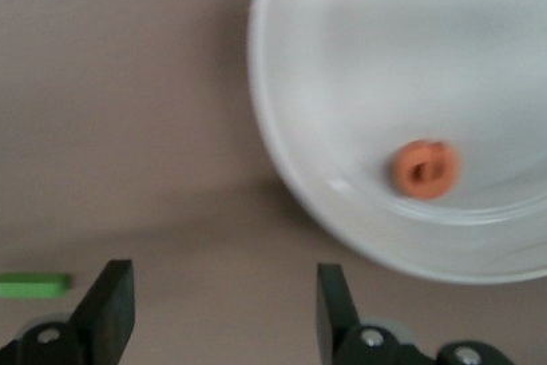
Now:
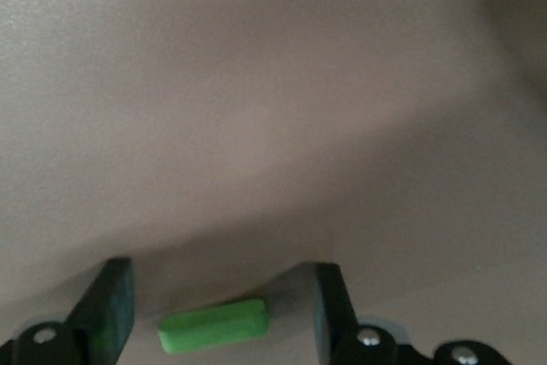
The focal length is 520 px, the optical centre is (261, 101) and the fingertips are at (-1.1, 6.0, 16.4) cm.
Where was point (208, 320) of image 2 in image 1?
[26, 281]
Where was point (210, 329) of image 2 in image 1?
[25, 286]
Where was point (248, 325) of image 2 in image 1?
[49, 289]
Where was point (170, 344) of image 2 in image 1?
out of view
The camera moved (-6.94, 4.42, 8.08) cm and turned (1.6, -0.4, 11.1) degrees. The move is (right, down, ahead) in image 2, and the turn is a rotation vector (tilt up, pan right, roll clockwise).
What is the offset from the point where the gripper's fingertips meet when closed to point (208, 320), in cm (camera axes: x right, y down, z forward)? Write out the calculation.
In image 1: (26, 281)
Lens distortion: small
Corrected for the turn = (26, 281) rotated by (-1.6, 0.4, -11.1) degrees = (68, 339)
Disparity in x = 68 - 208 = -140 px
Pixels from centre = 68 - 261 = -193 px
Depth = (focal length * move right - pixels from centre * move ahead) / disparity = (520 * (-6.94) - (-193) * 8.08) / (-140) = (-3608.8 - (-1559.44)) / (-140) = -2049.36 / (-140) = 14.6 cm
Right of the camera = (x - centre x) * depth / focal length = (208 - 261) * 14.6 / 520 = -1.5 cm
Down from the camera = (y - centre y) * depth / focal length = (320 - 101) * 14.6 / 520 = 6.1 cm
Offset = (right, down, depth) - fingertips = (-1.5, 6.1, 14.6) - (-1.1, 6.0, 16.4) = (-0.4, 0.1, -1.8) cm
Is that point where the fingertips would close? yes
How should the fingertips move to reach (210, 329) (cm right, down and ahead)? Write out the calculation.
In image 1: (25, 286)
Lens distortion: small
Corrected for the turn = (25, 286) rotated by (-1.6, 0.4, -11.1) degrees = (68, 344)
Disparity in x = 68 - 210 = -142 px
Pixels from centre = 68 - 261 = -193 px
Depth = (focal length * move right - pixels from centre * move ahead) / disparity = (520 * (-6.94) - (-193) * 8.08) / (-142) = (-3608.8 - (-1559.44)) / (-142) = -2049.36 / (-142) = 14.4 cm
Right of the camera = (x - centre x) * depth / focal length = (210 - 261) * 14.4 / 520 = -1.4 cm
Down from the camera = (y - centre y) * depth / focal length = (329 - 101) * 14.4 / 520 = 6.3 cm
Offset = (right, down, depth) - fingertips = (-1.4, 6.3, 14.4) - (-1.1, 6.0, 16.4) = (-0.3, 0.3, -2.0) cm
Is that point where the fingertips would close? yes
